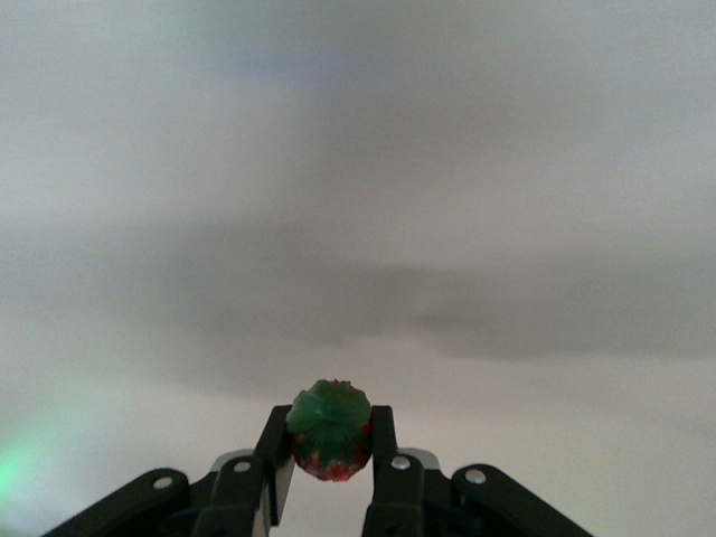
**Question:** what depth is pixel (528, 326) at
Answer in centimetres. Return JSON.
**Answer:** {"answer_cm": 19.6}

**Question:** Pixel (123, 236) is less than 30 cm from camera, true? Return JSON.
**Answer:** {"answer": true}

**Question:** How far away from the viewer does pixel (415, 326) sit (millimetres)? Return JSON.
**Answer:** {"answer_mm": 214}

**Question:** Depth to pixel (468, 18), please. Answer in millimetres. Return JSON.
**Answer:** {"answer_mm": 134}

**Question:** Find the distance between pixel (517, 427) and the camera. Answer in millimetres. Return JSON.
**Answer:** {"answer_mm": 238}

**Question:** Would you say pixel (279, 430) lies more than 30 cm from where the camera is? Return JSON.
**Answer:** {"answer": false}

